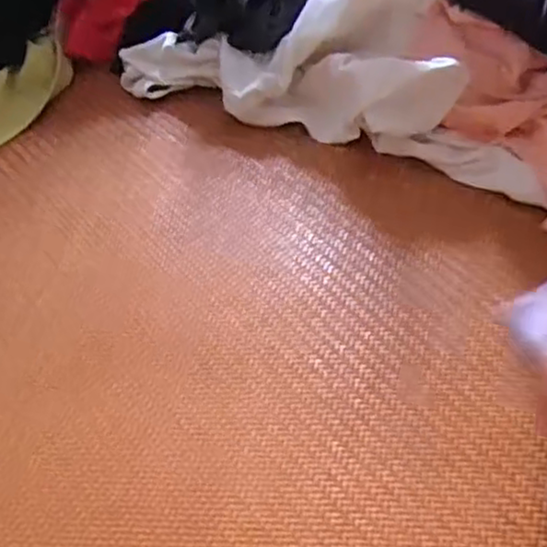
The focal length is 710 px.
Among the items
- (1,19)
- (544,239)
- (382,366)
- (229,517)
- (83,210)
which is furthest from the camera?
(1,19)

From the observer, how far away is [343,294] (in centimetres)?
45.2

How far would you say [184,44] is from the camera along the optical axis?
0.600 metres

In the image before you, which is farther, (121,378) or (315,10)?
(315,10)

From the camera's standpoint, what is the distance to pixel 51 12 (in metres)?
0.627

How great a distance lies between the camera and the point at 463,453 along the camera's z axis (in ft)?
1.257

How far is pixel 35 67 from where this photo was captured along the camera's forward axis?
24.76 inches

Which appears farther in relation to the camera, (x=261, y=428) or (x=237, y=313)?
(x=237, y=313)

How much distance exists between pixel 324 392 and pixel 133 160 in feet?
0.856

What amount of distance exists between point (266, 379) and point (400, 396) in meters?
0.078

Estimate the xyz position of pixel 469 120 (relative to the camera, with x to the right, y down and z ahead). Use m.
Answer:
(0.144, -0.113, 0.518)

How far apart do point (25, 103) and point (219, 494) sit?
1.292 feet

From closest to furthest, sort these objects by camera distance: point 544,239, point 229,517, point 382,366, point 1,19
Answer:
point 229,517 < point 382,366 < point 544,239 < point 1,19

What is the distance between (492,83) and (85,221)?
1.027ft

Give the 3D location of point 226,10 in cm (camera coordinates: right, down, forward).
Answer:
(-3.8, -21.8, 57.9)

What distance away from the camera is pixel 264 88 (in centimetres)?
55.4

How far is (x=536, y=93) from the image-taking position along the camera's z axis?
50.0 cm

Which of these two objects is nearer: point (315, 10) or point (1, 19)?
point (315, 10)

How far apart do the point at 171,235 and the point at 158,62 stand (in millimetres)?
186

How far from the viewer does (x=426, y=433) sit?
392 mm

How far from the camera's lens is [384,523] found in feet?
1.187

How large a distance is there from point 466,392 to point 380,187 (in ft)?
0.565

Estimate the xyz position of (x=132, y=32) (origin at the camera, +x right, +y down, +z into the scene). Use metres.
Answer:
(-0.128, -0.218, 0.635)
